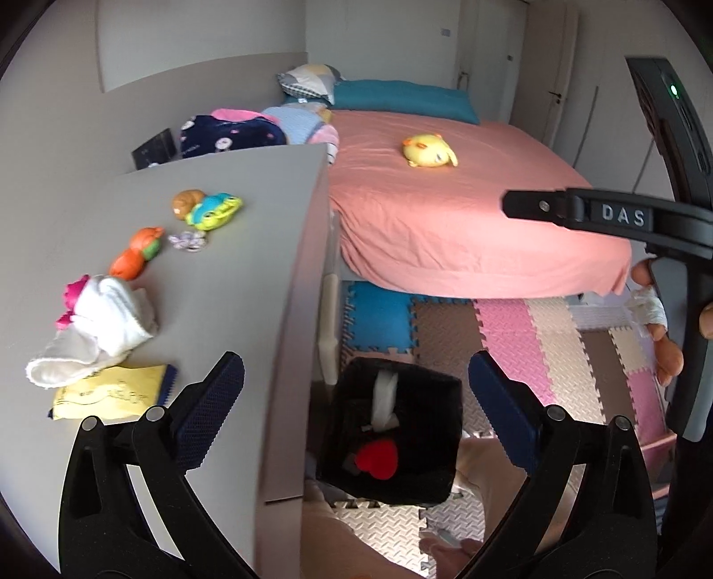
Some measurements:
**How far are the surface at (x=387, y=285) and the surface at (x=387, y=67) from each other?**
Going straight from the surface at (x=387, y=285) to the surface at (x=387, y=67) covers 2517 mm.

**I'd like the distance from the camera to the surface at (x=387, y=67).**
The picture puts the surface at (x=387, y=67) at a depth of 2184 mm.

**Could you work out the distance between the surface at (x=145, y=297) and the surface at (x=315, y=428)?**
The surface at (x=145, y=297) and the surface at (x=315, y=428) sit about 747 mm from each other.

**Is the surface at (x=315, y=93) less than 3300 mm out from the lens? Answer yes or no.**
yes

